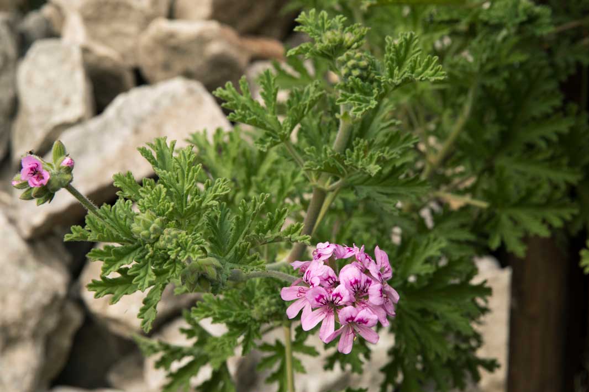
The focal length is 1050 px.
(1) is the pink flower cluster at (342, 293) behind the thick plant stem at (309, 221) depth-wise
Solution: no
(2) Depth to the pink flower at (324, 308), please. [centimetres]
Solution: It's about 45.5 cm away.
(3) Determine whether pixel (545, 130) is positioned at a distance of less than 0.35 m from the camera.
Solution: no
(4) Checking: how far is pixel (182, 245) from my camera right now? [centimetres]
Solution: Maybe 45.5 cm.
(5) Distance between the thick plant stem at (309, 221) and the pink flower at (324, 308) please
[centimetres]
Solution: Straight line: 8.1 cm.
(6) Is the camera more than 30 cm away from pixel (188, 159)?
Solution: yes
